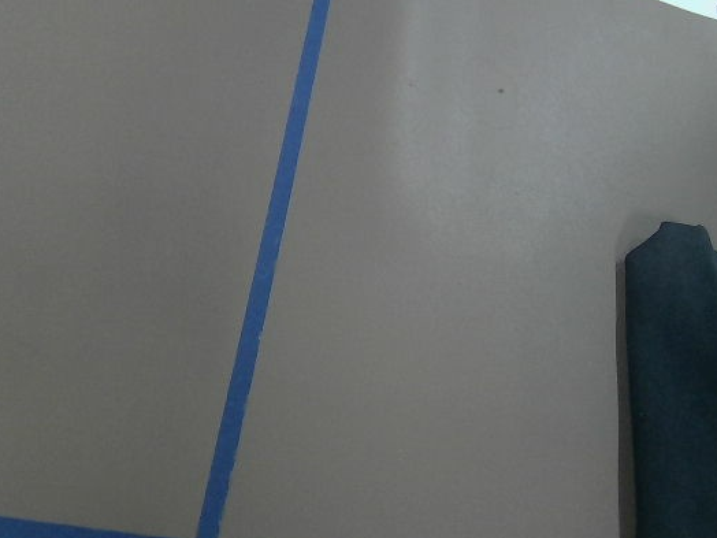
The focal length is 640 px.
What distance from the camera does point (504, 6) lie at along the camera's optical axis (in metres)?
0.421

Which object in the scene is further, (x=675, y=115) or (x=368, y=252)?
(x=675, y=115)

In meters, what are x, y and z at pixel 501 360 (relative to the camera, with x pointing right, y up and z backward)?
(0.078, -0.050, -0.342)

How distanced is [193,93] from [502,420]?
241 millimetres

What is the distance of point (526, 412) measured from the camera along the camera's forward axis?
0.335 metres

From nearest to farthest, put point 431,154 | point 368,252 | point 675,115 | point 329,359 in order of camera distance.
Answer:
point 329,359, point 368,252, point 431,154, point 675,115

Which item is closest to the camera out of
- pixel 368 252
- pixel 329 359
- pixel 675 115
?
pixel 329 359

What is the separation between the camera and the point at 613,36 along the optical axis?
0.436 metres

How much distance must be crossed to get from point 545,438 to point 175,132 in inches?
10.00

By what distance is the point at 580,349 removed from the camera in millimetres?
355

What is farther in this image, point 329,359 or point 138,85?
point 138,85

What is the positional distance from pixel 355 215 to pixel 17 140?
0.172 metres

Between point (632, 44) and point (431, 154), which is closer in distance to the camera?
point (431, 154)

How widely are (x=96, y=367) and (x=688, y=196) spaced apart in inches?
14.38

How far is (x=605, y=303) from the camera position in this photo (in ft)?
1.208

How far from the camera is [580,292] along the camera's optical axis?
367mm

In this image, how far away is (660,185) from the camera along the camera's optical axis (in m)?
0.405

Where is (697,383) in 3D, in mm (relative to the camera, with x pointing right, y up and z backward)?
(190, -64, -348)

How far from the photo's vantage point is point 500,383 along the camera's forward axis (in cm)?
33.7

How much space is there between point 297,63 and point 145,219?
12.7 cm

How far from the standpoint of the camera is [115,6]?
0.358m

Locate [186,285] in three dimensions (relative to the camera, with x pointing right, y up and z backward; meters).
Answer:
(-0.084, -0.008, -0.317)

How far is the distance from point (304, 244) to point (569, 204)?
0.166 meters
